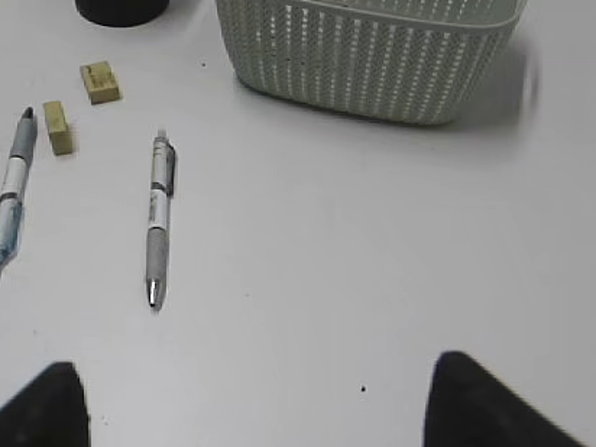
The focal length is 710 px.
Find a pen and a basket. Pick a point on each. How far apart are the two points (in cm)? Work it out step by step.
Pen: at (6, 229), depth ≈ 43.2 cm
Basket: at (385, 29), depth ≈ 43.5 cm
Difference in the image plane ≈ 26.1 cm
Depth difference = 43.5 - 43.2 = 0.3 cm
Total distance = √(difference in the image plane² + depth difference²) = √(26.1² + 0.3²) = 26.1 cm
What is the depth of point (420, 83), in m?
0.464
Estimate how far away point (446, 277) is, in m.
0.418
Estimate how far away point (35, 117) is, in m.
0.502
